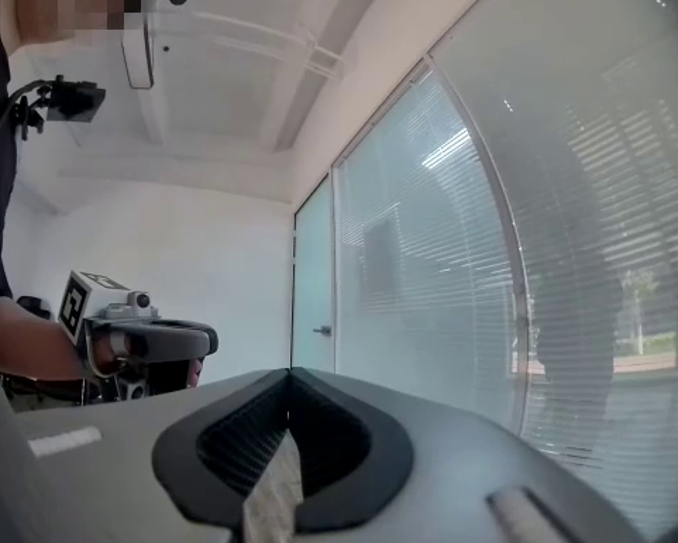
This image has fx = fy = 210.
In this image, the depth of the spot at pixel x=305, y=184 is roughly 1.97 metres.
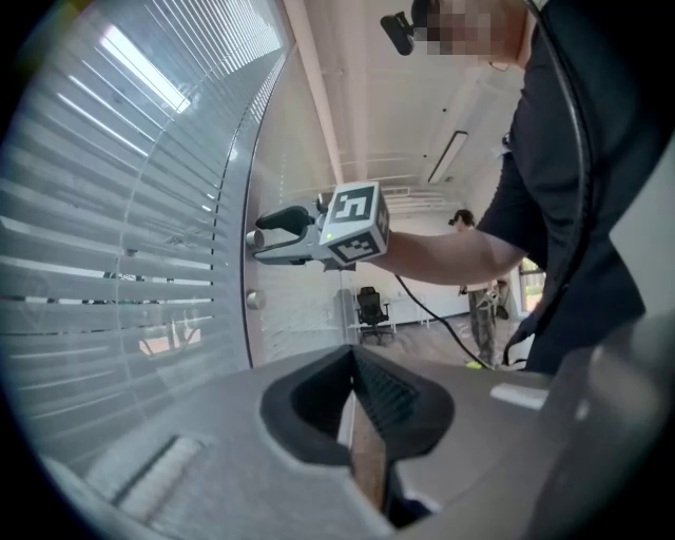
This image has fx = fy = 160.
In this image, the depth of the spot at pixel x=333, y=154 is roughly 2.26 metres.
